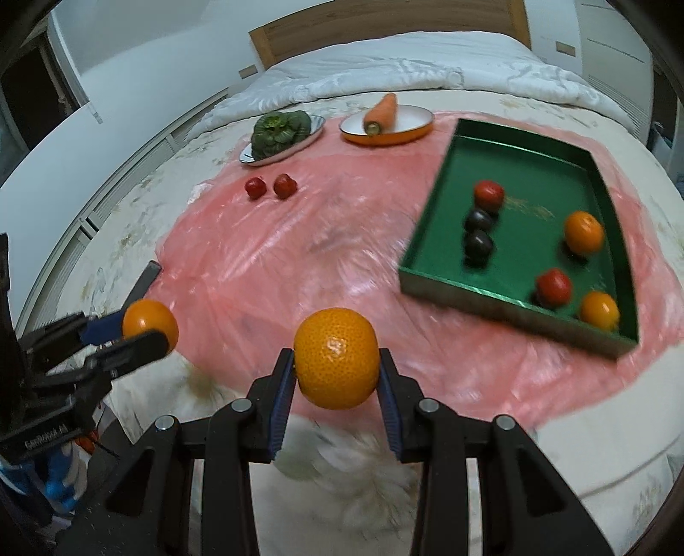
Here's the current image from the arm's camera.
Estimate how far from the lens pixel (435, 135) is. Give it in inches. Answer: I'd say 14.2in.
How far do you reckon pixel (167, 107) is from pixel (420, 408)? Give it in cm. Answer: Looks like 205.1cm.
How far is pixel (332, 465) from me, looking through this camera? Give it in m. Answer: 0.153m, roughly.
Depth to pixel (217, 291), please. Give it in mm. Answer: 279mm or so.
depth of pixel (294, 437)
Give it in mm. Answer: I'd say 171mm.
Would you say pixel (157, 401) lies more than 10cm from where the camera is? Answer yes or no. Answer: Yes
